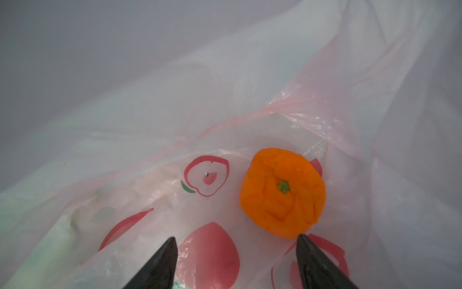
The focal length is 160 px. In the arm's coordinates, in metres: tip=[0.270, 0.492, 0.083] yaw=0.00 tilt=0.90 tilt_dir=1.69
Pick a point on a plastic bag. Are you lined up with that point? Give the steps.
Plastic bag: pixel (175, 120)
Where the gripper would land, going straight down: (243, 238)
Error right in the image ≈ -0.086 m
Error up in the image ≈ 0.131 m
Image right, in the arm's axes = (cos(yaw), sin(yaw)) = (cos(0.00), sin(0.00)) = (1.000, 0.000)
Image up, in the arm's axes = (-sin(yaw), cos(yaw)) = (0.000, 1.000)
Move = error right * image right + error up * image up = -0.086 * (1.000, 0.000) + 0.131 * (0.000, 1.000) = (-0.086, 0.131) m
New position = tip + move = (0.270, 0.492) + (-0.086, 0.131) = (0.184, 0.623) m
Distance to move = sqrt((-0.086)^2 + 0.131^2) = 0.157 m
Lined up (within 0.02 m)? 0.157 >= 0.02, so no
